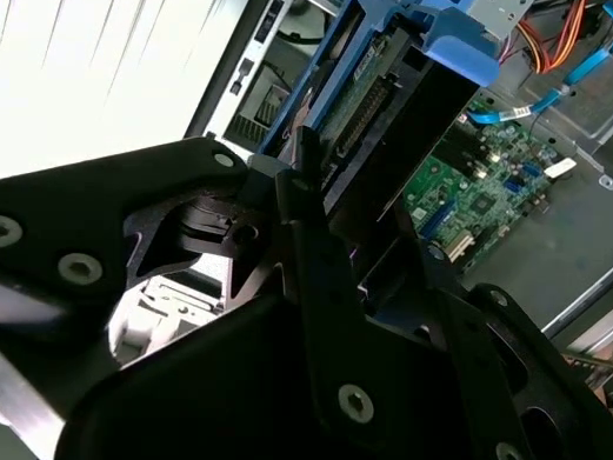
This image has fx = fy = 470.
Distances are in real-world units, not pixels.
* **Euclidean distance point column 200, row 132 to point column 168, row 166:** 20.7 cm
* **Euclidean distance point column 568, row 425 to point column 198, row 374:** 7.6 cm
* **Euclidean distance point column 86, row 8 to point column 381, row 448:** 46.3 cm
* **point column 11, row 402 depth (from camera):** 6.9 cm
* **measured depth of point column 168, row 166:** 9.7 cm
